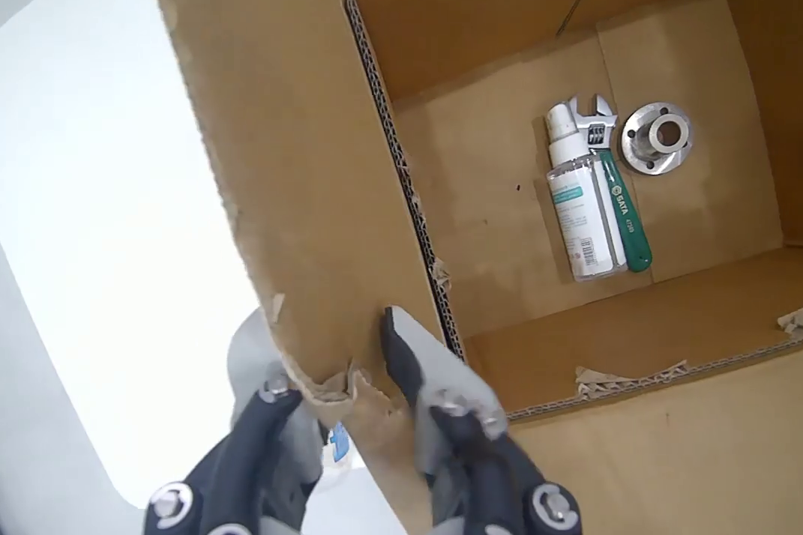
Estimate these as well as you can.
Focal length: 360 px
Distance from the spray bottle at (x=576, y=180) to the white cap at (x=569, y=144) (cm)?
3
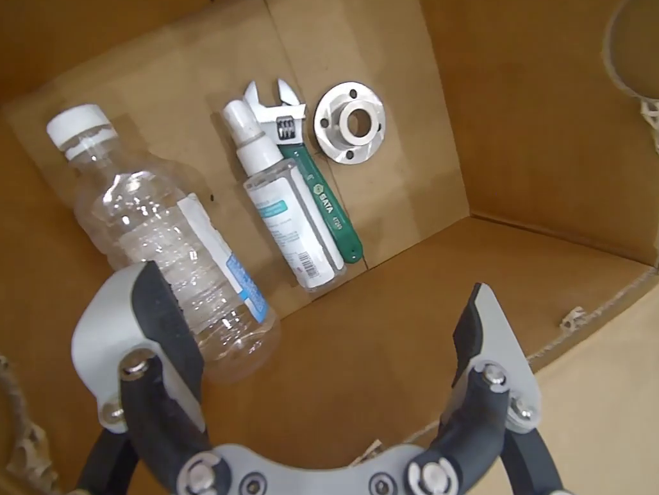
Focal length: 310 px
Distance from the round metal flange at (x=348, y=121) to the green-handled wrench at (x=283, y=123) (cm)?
5
